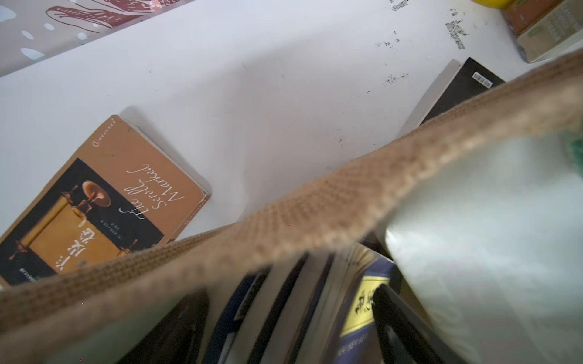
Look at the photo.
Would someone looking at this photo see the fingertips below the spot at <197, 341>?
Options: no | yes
no
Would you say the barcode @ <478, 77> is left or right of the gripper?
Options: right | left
right
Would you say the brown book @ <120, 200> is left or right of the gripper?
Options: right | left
left
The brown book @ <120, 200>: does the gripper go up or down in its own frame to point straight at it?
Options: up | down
down
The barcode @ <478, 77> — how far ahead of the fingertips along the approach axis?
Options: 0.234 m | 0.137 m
0.234 m
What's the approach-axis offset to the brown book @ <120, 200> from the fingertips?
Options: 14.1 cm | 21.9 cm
14.1 cm
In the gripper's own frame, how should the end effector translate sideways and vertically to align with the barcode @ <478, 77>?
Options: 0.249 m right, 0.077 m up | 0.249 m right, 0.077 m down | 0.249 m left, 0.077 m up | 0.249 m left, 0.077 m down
0.249 m right, 0.077 m up
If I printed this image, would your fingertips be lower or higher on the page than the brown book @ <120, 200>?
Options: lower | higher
lower
